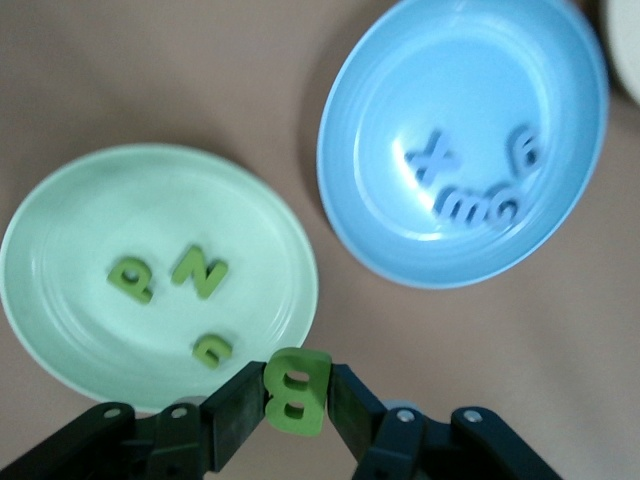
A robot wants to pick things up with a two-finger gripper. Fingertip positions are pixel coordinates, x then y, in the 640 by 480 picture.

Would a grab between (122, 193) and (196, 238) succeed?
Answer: No

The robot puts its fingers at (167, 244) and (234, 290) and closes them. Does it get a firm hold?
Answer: Yes

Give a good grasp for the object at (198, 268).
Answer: [[166, 252], [231, 288]]

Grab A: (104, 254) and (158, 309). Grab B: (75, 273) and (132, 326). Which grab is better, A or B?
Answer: A

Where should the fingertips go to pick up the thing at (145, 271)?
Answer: [[117, 298], [159, 257]]

